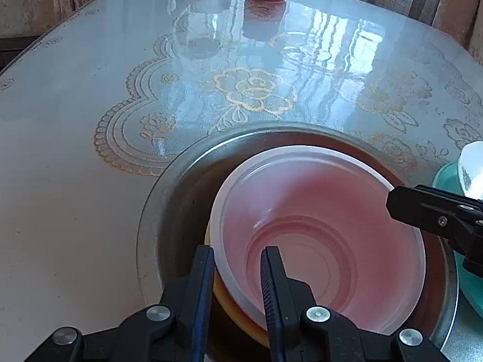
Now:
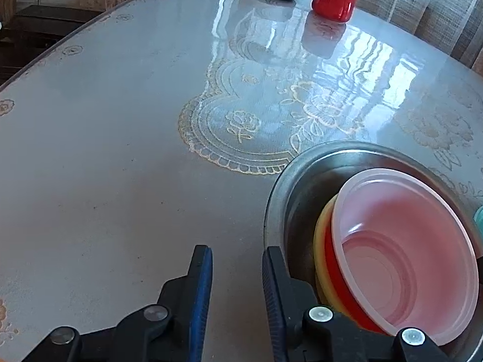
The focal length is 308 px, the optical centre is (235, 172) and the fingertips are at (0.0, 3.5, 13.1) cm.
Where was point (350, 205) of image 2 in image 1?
[251, 192]
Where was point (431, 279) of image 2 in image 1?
[370, 261]
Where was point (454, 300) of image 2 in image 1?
[400, 275]
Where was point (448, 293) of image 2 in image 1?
[392, 268]
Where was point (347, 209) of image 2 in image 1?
[247, 197]
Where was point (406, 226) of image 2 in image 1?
[333, 204]
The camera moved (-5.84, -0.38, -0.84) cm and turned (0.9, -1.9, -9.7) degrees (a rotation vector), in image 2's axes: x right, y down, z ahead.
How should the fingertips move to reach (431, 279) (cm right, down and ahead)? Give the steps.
Same point in image 1: (370, 261)
Lens distortion: too large to triangulate
Depth by eye: about 17.0 cm
Right of the camera: about 13.4 cm
Down from the camera: about 7.3 cm
Offset = (right, down, depth) - fingertips = (13.4, 7.3, 17.0) - (0.0, 3.5, 13.1) = (13.4, 3.8, 3.9) cm
Between the fingers? no
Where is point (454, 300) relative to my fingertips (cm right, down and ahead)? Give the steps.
Same point in image 1: (400, 275)
Lens distortion: too large to triangulate
Depth by eye: about 14.1 cm
Right of the camera: about 13.5 cm
Down from the camera: about 7.9 cm
Offset = (right, down, depth) - fingertips = (13.5, 7.9, 14.1) - (0.0, 3.5, 13.1) = (13.5, 4.4, 1.0) cm
Between the fingers? no
